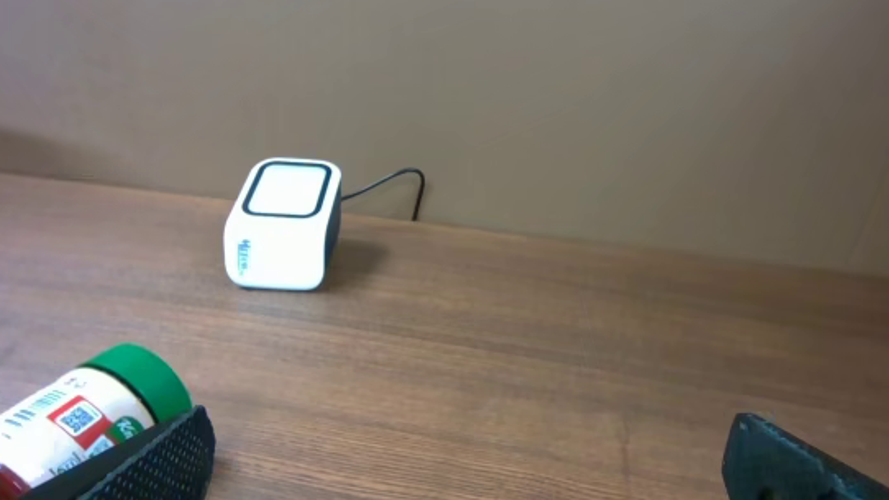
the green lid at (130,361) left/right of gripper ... Left.
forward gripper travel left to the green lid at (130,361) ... 161 millimeters.
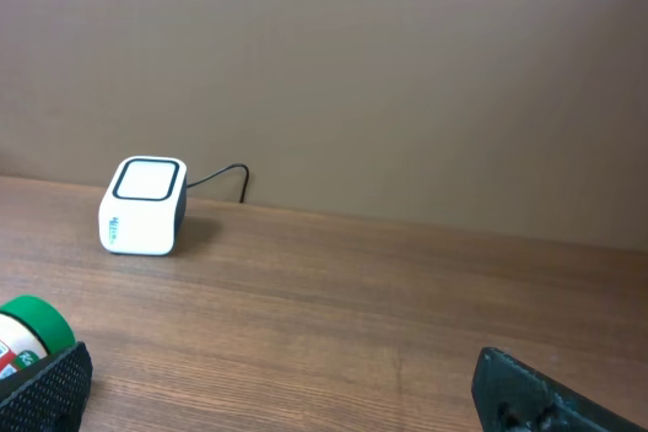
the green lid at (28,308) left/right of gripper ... Left.
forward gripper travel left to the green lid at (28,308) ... 161 millimeters.
